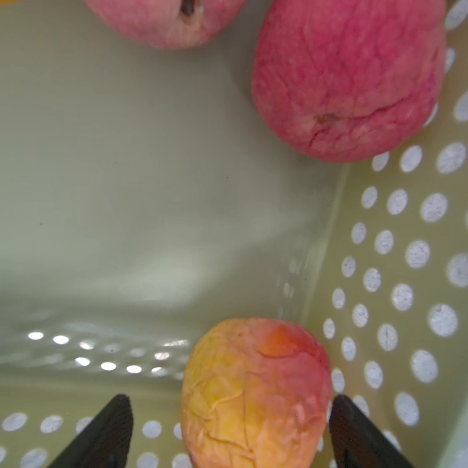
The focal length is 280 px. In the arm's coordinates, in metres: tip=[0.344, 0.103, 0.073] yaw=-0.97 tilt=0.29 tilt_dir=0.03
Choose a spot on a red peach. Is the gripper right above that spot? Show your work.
Red peach: at (160, 23)
Going straight down, the gripper lands at: (234, 405)
Gap right in the picture ≈ -0.020 m
Gap up in the picture ≈ 0.113 m
Picture right, in the arm's axes = (cos(yaw), sin(yaw)) = (cos(-0.97), sin(-0.97)) = (0.565, -0.825)
Picture up, in the arm's axes = (-sin(yaw), cos(yaw)) = (0.825, 0.565)
Move = gap right · picture right + gap up · picture up = -0.020 · (0.565, -0.825) + 0.113 · (0.825, 0.565) = (0.082, 0.080) m
New position = tip + move = (0.344, 0.103) + (0.082, 0.080) = (0.426, 0.183) m
Distance to move = √(0.082² + 0.080²) = 0.115 m
Lined up (within 0.02 m)? 0.115 ≥ 0.02, so no
